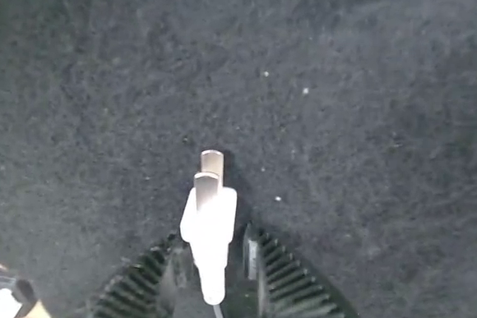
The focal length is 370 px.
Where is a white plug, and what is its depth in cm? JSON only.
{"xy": [207, 218], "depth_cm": 11.4}
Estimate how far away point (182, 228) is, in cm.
11.9
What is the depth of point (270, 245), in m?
0.11
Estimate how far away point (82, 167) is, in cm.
11.9
